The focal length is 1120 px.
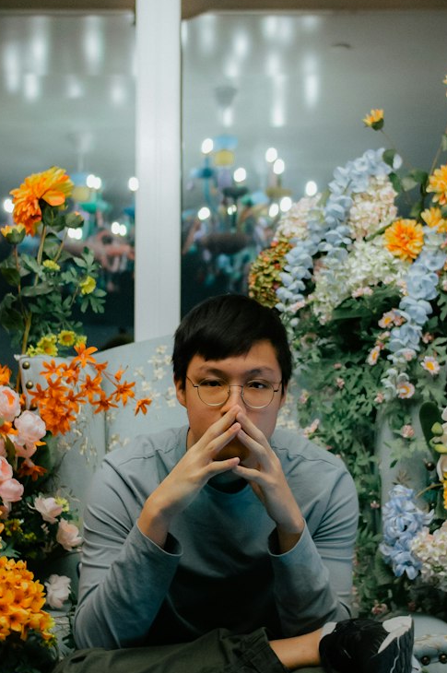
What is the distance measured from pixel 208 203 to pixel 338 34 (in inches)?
25.0

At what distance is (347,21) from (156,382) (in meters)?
1.34

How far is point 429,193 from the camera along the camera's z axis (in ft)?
8.33

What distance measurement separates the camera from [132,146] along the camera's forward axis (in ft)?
10.4

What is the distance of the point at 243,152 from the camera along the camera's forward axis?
3145 mm

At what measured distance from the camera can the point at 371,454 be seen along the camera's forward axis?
2.46 meters

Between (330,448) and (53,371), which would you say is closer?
(53,371)

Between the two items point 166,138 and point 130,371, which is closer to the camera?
point 130,371

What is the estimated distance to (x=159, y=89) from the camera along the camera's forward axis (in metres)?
3.08

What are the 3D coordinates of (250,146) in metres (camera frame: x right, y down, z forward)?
(0.08, -0.54, 3.15)

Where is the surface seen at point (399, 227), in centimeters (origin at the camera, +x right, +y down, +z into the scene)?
(38, -24, 240)

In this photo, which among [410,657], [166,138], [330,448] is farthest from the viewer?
[166,138]

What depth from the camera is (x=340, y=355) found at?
2.48 metres

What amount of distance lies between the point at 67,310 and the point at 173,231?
30.3 inches

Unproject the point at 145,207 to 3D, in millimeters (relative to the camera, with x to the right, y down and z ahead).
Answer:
(-214, -352, 3054)

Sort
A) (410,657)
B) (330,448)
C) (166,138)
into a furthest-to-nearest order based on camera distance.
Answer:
1. (166,138)
2. (330,448)
3. (410,657)

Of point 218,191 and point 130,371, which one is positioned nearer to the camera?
point 130,371

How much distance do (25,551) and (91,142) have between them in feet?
4.94

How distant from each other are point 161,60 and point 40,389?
4.87ft

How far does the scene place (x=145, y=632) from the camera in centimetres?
175

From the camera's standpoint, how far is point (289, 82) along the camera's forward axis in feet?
10.4

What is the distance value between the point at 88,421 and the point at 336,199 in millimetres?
752

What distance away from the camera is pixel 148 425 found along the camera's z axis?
2.47 meters
